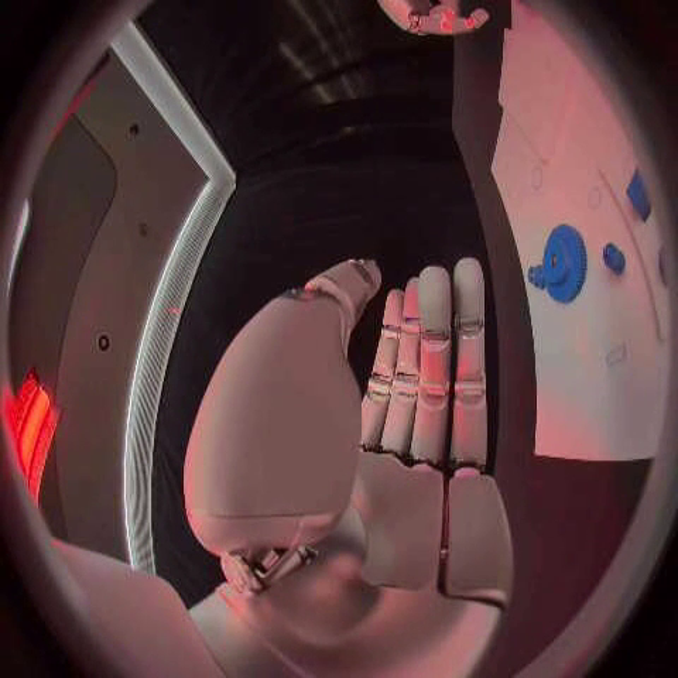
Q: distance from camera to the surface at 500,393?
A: Approximately 252 millimetres.
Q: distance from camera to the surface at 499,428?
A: Approximately 238 millimetres.
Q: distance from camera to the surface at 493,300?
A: Approximately 299 millimetres.
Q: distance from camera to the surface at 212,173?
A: Approximately 1077 millimetres.
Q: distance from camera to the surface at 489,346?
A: Approximately 289 millimetres.
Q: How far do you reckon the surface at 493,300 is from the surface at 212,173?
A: Just about 1814 millimetres.
